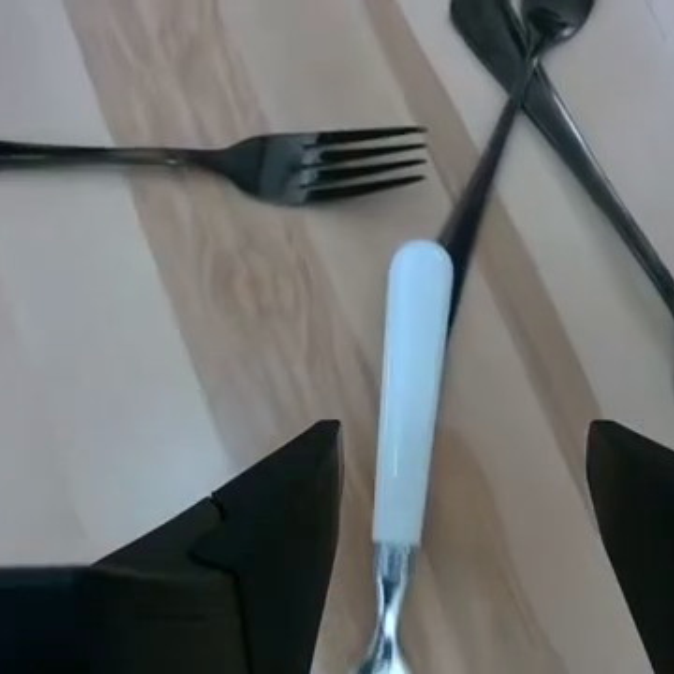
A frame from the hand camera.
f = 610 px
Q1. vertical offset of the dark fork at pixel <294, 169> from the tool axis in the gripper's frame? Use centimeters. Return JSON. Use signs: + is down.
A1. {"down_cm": -4.2}

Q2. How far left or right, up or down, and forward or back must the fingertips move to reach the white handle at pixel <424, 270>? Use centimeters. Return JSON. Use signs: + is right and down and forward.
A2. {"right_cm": -0.7, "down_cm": -1.5, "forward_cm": 7.5}

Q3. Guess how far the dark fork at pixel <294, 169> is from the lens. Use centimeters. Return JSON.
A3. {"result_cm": 18.6}

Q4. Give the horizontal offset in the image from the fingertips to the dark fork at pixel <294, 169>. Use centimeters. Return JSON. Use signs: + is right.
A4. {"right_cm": -4.6}

